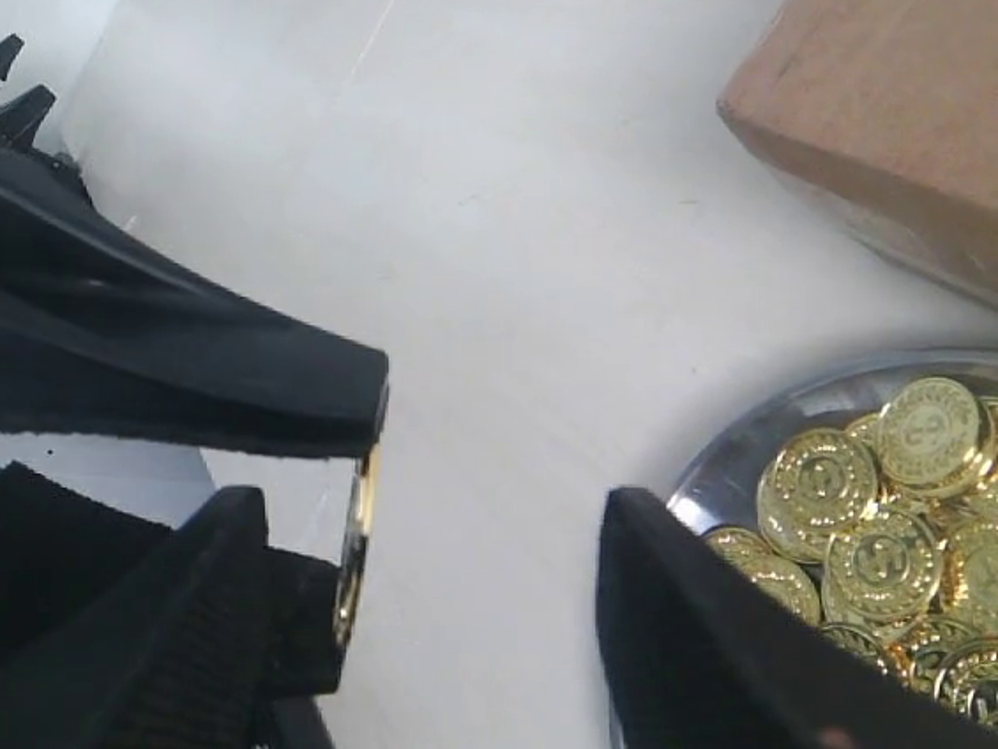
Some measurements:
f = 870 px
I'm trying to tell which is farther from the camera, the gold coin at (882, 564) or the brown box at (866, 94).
The gold coin
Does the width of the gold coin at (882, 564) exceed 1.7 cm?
Yes
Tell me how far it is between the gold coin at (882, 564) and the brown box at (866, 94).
About 13.8 cm
